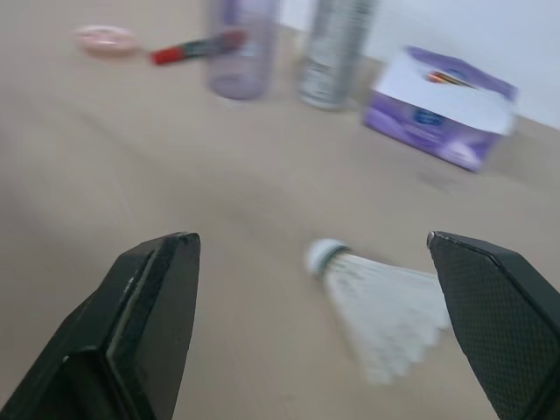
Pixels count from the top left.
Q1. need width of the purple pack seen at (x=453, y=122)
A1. Width-wise, the purple pack seen at (x=453, y=122) comes in at 12.5 centimeters.

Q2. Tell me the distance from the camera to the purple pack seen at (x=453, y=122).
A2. The estimated depth of the purple pack seen at (x=453, y=122) from the camera is 30.8 centimeters.

